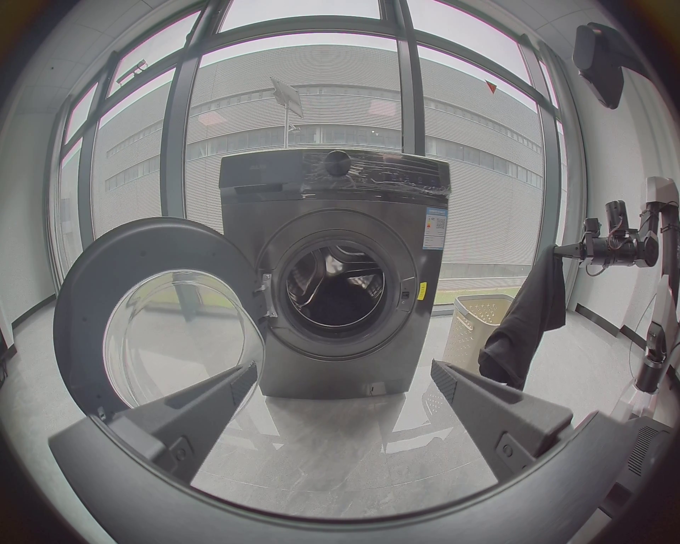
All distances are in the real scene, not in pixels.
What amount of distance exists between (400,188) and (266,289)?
0.43 meters

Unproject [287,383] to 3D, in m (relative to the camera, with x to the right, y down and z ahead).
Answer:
(-0.188, 0.404, 0.590)

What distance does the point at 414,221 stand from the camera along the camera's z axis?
434 millimetres

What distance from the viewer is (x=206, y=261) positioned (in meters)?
0.29

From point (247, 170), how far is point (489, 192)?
1491mm

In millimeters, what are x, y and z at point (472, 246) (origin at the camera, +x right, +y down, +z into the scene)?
(963, -181, 1151)

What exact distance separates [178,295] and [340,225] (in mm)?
362

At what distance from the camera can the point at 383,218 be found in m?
0.43

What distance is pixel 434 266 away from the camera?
0.48 metres

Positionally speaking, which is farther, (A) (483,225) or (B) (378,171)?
(A) (483,225)

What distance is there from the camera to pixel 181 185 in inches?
35.38

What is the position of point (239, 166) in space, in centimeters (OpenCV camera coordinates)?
(-23.8, -25.0, 37.0)

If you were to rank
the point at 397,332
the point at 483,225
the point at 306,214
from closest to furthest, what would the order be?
the point at 306,214 < the point at 397,332 < the point at 483,225

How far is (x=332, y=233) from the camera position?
441 millimetres

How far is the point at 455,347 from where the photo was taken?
70.1 cm

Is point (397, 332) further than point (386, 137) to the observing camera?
No

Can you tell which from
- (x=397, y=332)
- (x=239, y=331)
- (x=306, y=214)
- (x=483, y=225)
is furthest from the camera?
(x=483, y=225)

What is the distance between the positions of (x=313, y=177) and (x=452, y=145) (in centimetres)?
111.2

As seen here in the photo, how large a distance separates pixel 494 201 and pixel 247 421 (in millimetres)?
1902

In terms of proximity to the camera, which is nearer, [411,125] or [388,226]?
[388,226]

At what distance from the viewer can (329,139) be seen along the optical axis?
903 millimetres

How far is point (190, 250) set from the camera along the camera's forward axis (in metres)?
0.26

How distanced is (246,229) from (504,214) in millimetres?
1677
